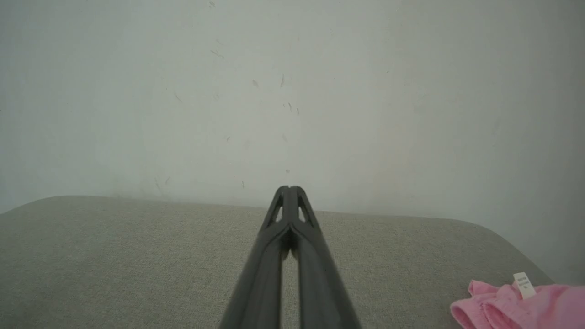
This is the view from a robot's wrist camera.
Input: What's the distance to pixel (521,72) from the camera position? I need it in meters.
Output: ~0.414 meters
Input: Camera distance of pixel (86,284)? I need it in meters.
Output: ~0.276 meters
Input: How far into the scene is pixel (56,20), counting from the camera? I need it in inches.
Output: ~20.4 inches
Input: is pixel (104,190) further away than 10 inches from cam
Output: Yes
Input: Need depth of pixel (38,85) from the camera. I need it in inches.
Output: ~23.4 inches
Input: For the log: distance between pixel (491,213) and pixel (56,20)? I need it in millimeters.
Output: ~1169 millimeters
